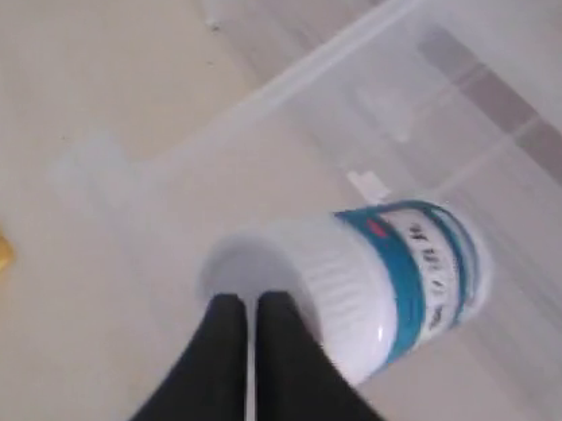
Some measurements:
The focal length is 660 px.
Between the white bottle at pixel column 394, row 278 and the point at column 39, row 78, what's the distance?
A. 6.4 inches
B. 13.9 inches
B. 13.9 inches
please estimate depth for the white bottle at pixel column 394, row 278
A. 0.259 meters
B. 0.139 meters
B. 0.139 meters
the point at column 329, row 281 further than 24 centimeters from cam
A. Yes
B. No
B. No
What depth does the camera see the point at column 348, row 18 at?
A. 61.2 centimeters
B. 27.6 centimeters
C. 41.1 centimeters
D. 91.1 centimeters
B. 27.6 centimeters
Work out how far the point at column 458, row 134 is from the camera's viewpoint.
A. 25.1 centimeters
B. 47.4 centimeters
A. 25.1 centimeters
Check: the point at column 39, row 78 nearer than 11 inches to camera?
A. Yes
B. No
B. No
